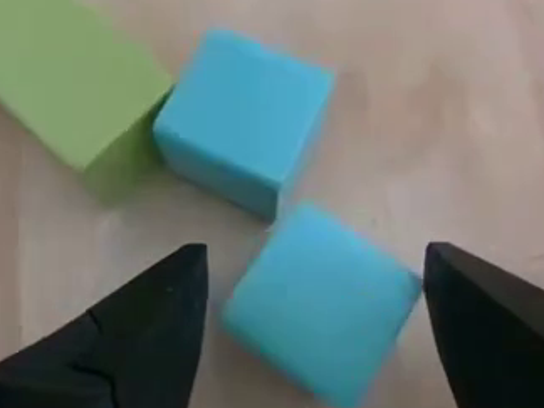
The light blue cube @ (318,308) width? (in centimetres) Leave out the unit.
3.1
